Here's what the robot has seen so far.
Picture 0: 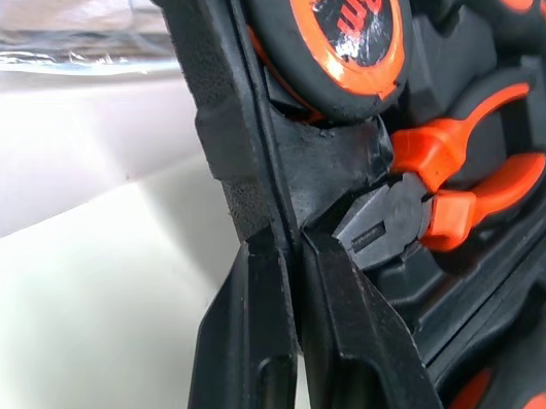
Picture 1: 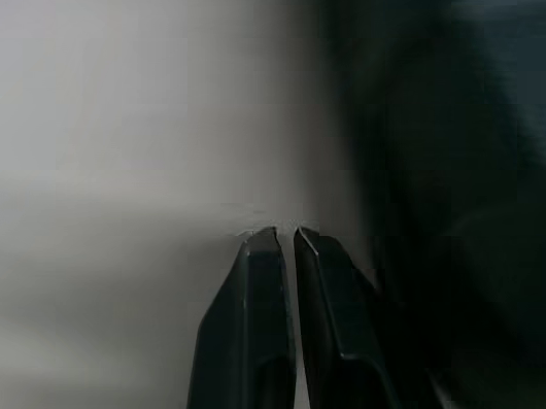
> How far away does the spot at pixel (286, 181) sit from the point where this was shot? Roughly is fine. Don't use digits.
eleven centimetres
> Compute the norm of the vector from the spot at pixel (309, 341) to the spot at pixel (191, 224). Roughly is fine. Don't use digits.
five centimetres
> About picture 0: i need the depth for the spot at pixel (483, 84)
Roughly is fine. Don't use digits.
fifteen centimetres
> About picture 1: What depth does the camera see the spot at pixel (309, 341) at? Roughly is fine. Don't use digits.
seven centimetres
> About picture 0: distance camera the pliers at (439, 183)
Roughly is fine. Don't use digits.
thirteen centimetres
